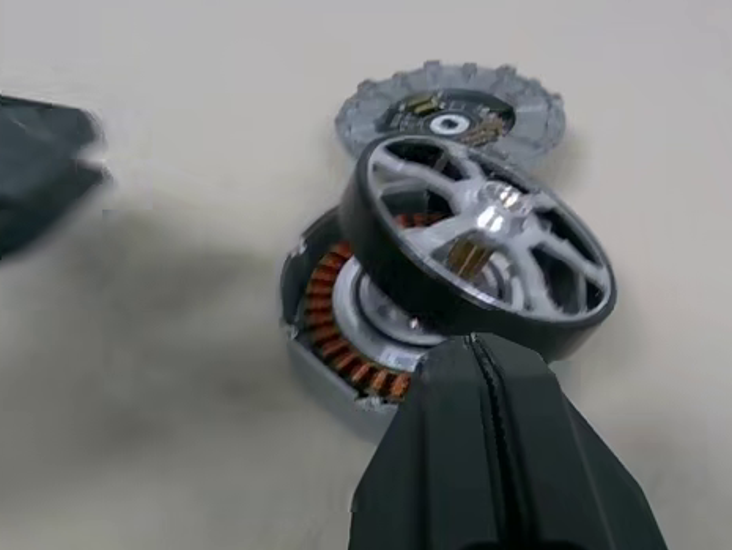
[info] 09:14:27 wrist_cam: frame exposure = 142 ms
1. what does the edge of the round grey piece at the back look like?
notched, with small bumps all around
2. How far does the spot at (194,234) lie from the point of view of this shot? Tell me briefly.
Looks like 246 mm.
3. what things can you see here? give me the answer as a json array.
["spoked rotor with a black rim", "motor base with copper coils", "grey disc with a notched edge", "dark gripper fingers", "pale surface"]
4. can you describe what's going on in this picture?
a motor has been taken apart on a pale, plain surface, with a black-rimmed spoked rotor leaning over a base ringed with copper coils. a grey disc with a notched edge lies behind them. dark gripper fingers come in from the bottom and the left.
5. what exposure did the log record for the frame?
the log recorded a frame exposure of 142 ms.
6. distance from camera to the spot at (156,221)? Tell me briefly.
252 mm, roughly.
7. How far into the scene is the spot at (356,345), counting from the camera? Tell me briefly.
179 mm.
